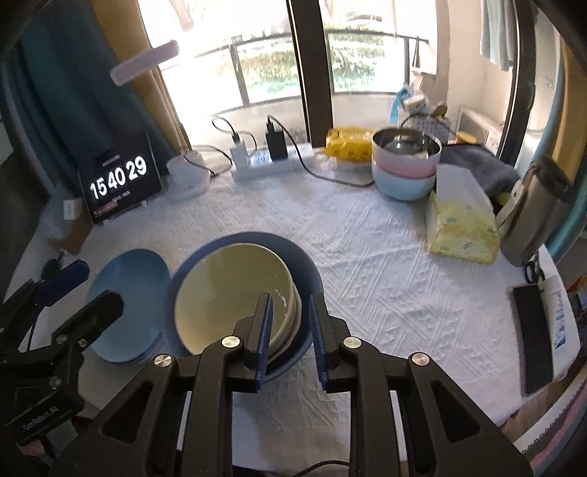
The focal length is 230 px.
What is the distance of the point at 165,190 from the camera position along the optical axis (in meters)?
0.509

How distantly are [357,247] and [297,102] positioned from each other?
182.7cm

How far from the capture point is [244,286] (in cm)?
22.1

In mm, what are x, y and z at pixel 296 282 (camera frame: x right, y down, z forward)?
(6, 41, 217)

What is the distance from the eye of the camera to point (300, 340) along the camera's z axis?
0.175 meters

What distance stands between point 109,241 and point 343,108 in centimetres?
193.1

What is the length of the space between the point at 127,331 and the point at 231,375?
12.25 inches

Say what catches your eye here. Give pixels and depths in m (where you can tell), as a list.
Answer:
- yellow tissue pack [462, 228]: 0.241 m
- light blue bowl [403, 186]: 0.311 m
- phone [532, 338]
- steel flask [536, 213]
- dark blue deep plate [305, 272]: 0.214 m
- light blue plate [128, 294]: 0.302 m

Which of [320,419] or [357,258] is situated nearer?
[320,419]

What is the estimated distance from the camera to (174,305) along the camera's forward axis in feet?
0.687

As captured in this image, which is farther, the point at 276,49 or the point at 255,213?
the point at 276,49

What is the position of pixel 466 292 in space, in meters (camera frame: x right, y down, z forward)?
(0.237, 0.070, 0.229)

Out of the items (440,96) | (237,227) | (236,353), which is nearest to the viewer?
(236,353)

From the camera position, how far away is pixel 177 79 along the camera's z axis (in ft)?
4.671

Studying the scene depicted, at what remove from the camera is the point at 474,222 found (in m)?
0.236

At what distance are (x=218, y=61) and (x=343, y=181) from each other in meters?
1.812

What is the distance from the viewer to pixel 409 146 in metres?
0.324

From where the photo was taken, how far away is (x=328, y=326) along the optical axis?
9.0cm
